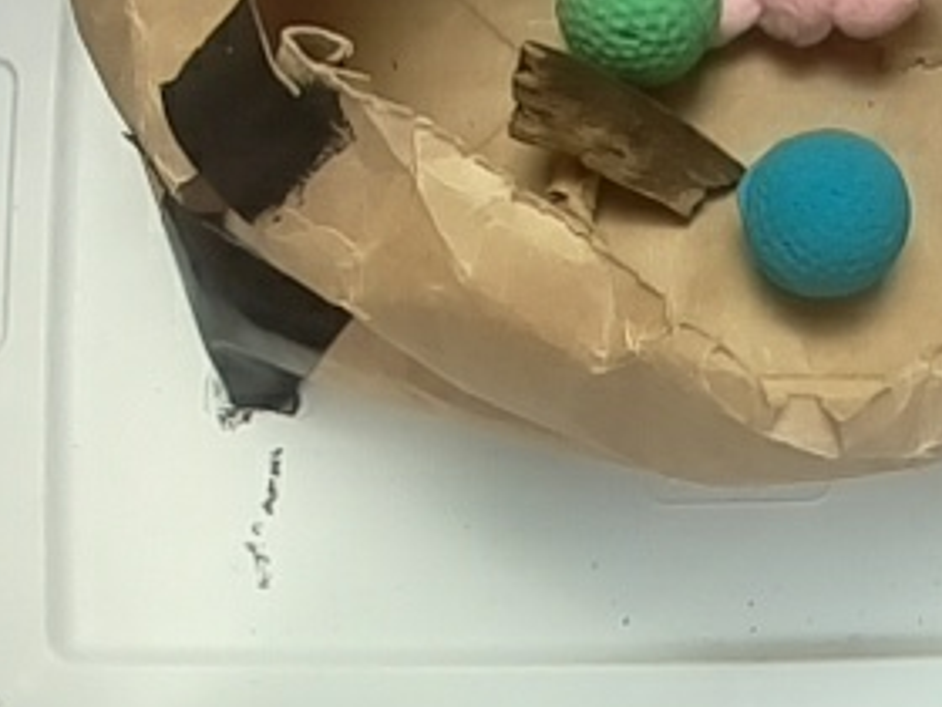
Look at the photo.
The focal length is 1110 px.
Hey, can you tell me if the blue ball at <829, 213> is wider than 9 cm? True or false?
False

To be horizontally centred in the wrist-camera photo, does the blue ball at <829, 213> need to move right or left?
Left

